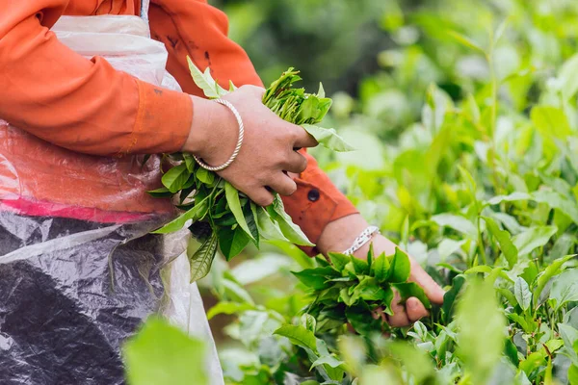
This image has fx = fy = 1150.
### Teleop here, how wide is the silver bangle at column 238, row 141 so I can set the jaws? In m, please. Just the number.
0.07

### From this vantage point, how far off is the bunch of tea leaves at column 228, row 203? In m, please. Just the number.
1.33

